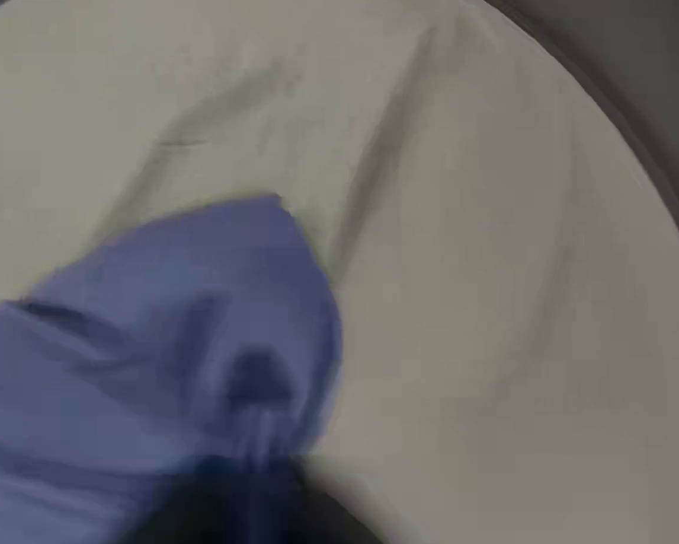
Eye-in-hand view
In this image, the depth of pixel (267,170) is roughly 15.8 centimetres.
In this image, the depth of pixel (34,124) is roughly 15.3 centimetres.
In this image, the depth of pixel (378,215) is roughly 15.9 centimetres.
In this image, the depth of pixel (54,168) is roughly 13.8 centimetres.
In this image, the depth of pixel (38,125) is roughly 15.3 centimetres.
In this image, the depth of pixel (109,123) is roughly 15.9 centimetres.
